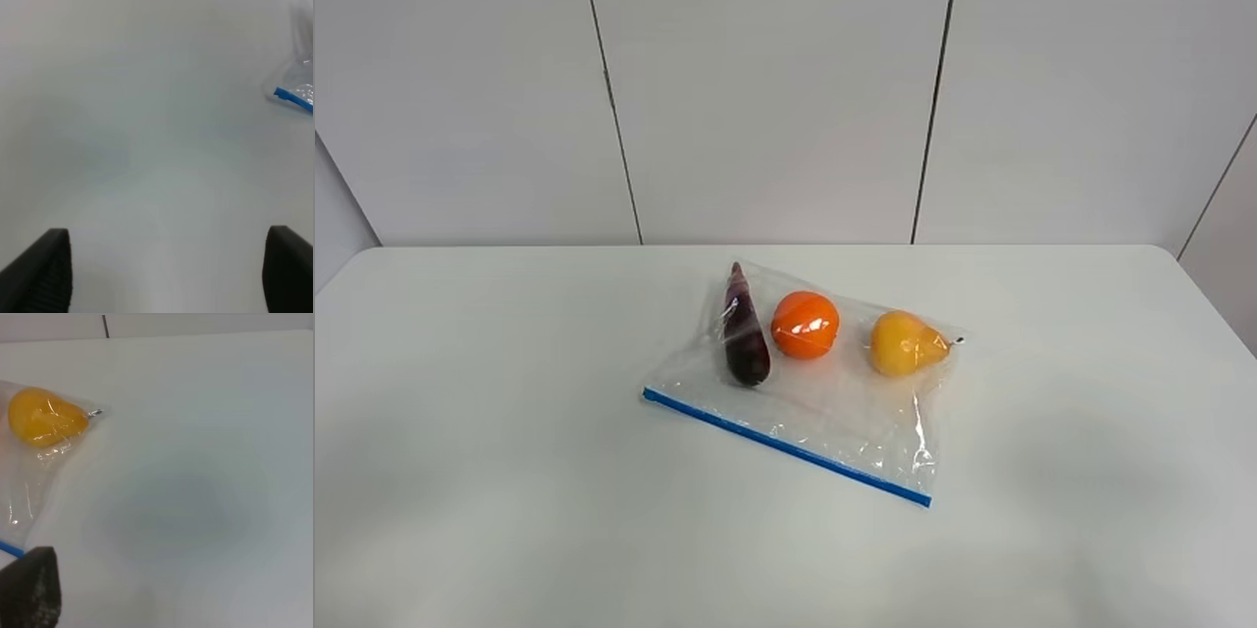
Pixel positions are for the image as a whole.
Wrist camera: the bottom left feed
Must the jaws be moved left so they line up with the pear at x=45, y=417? yes
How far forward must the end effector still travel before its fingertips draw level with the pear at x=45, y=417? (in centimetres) 36.6 centimetres
